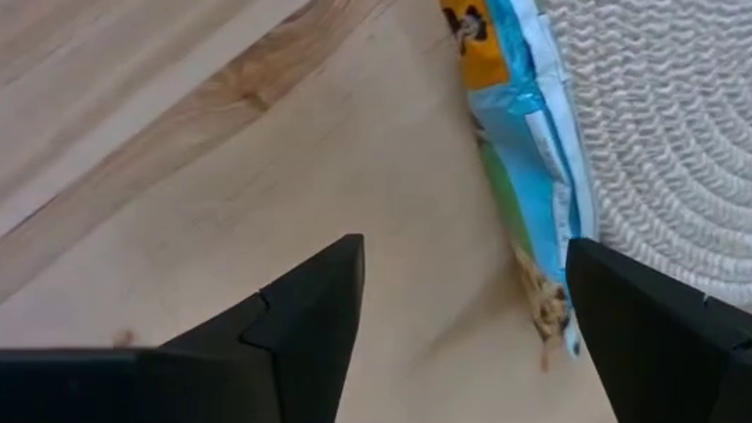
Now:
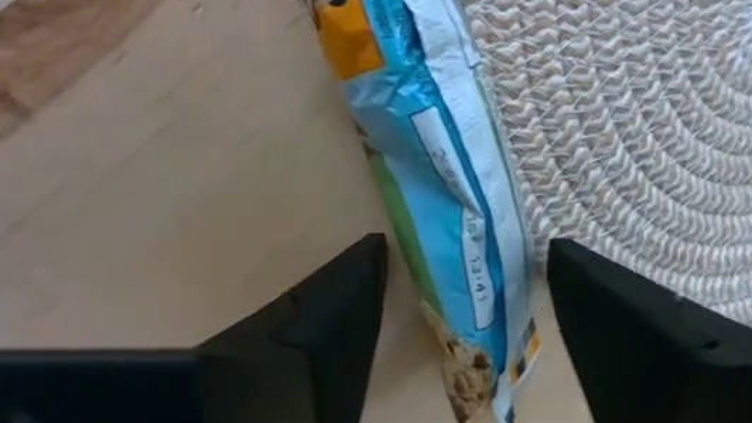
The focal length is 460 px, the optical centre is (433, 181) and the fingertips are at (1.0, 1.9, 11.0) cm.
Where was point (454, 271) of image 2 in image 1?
[545, 226]
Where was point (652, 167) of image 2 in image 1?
[694, 164]
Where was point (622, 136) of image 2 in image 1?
[670, 138]
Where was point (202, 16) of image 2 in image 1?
[373, 44]
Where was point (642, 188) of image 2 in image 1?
[685, 181]
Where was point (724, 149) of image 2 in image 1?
out of view
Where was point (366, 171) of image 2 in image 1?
[476, 156]
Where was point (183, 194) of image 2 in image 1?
[352, 167]
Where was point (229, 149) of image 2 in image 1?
[384, 136]
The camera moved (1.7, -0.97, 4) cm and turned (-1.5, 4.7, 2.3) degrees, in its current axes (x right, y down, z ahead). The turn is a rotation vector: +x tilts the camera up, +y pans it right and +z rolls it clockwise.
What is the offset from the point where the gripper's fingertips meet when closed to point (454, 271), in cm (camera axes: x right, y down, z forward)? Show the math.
Match in image 1: (545, 226)
Lens distortion: small
Without the rotation = (545, 226) rotated by (1.5, -4.7, -2.3) degrees = (507, 210)
Parallax in y = 210 - 271 = -61 px
Pixels from centre = 210 - 181 = 29 px
Depth = (focal length · move down - pixels from centre · move ahead) / parallax = (460 · (-0.97) - 29 · 4) / (-61) = (-446.2 - 116) / (-61) = -562.2 / (-61) = 9.2 cm
Right of the camera = (x - centre x) · depth / focal length = (454 - 433) · 9.2 / 460 = 0.4 cm
Down from the camera = (y - centre y) · depth / focal length = (271 - 181) · 9.2 / 460 = 1.8 cm
Offset = (right, down, depth) - fingertips = (0.4, 1.8, 9.2) - (1.0, 1.9, 11.0) = (-0.6, -0.1, -1.8) cm
Between the fingers? yes
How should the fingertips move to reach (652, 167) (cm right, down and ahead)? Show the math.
Match in image 1: (694, 164)
Lens distortion: small
Without the rotation = (694, 164) rotated by (1.5, -4.7, -2.3) degrees = (646, 144)
Parallax in y = 144 - 167 = -23 px
Pixels from centre = 144 - 181 = -37 px
Depth = (focal length · move down - pixels from centre · move ahead) / parallax = (460 · (-0.97) - (-37) · 4) / (-23) = (-446.2 - (-148)) / (-23) = -298.2 / (-23) = 13.0 cm
Right of the camera = (x - centre x) · depth / focal length = (652 - 433) · 13.0 / 460 = 6.2 cm
Down from the camera = (y - centre y) · depth / focal length = (167 - 181) · 13.0 / 460 = -0.4 cm
Offset = (right, down, depth) - fingertips = (6.2, -0.4, 13.0) - (1.0, 1.9, 11.0) = (5.2, -2.3, 2.0) cm
Between the fingers? no
